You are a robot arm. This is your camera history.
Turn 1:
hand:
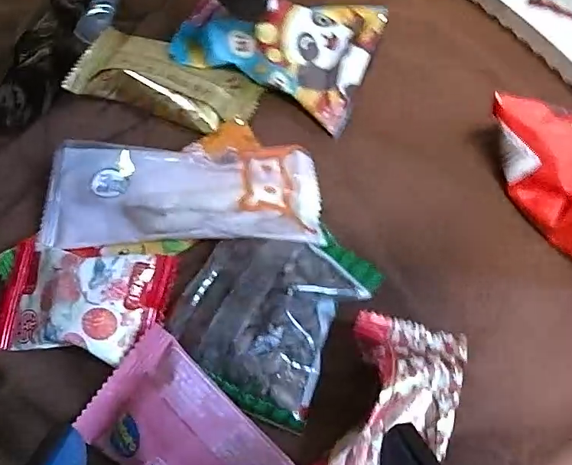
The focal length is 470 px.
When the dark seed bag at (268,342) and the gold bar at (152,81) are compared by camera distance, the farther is the gold bar.
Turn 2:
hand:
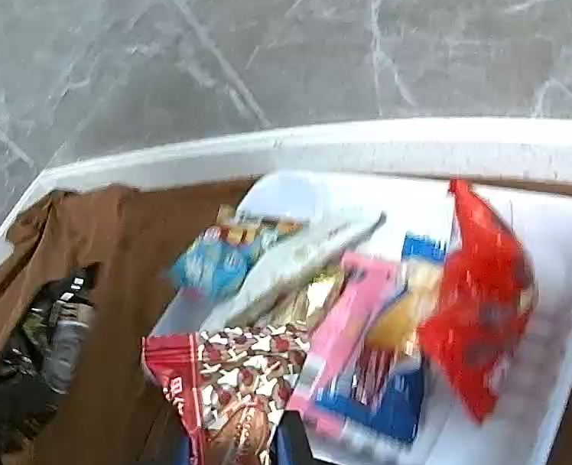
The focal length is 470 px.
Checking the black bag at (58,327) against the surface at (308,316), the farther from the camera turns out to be the surface at (308,316).
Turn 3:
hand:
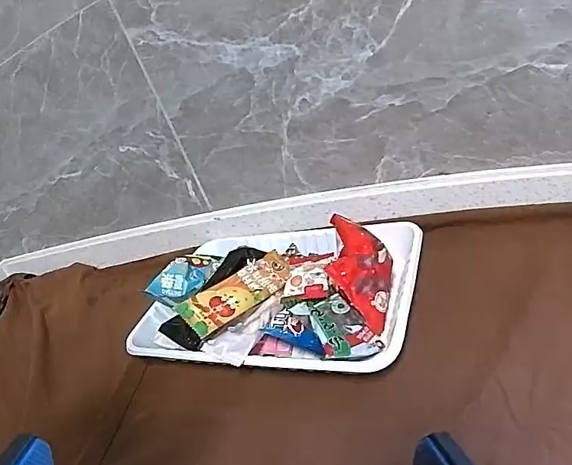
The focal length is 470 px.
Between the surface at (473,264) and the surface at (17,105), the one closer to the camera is the surface at (473,264).
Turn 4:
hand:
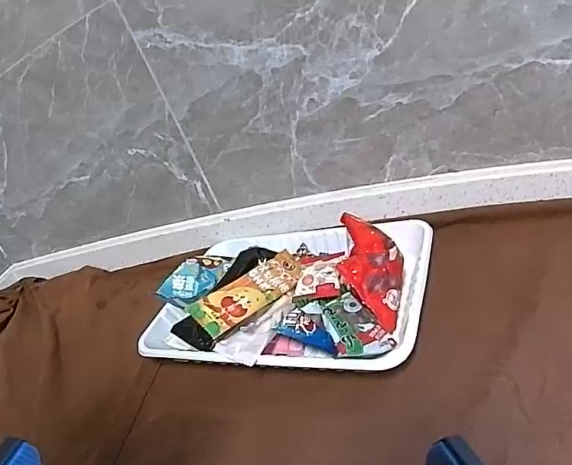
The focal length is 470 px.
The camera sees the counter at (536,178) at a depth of 0.458 m.
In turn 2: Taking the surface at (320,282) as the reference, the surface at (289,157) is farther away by 0.090 m.
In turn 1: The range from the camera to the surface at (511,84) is 0.256 m.
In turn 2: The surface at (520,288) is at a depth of 0.214 m.
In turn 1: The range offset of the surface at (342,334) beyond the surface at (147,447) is 0.041 m.
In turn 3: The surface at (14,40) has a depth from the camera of 0.498 m.
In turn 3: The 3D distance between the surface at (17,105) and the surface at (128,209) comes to 0.224 m.
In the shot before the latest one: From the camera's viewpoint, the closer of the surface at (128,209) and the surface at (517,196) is the surface at (517,196).
